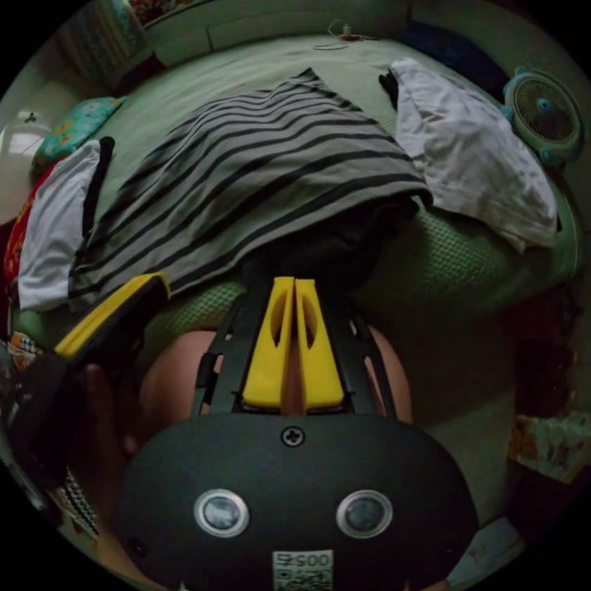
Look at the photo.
The camera sees the spot at (477, 253) at a depth of 19.5cm.
The camera is separated from the spot at (473, 251) by 19.6cm.
The 3D distance between the spot at (196, 244) and the spot at (477, 253) comes to 38.1cm.
The camera is separated from the spot at (196, 244) by 23.8cm.
The spot at (463, 253) sits 19.8cm from the camera.
The estimated depth of the spot at (242, 246) from the camera is 20.8cm.
The picture puts the spot at (299, 270) at a depth of 18.9cm.
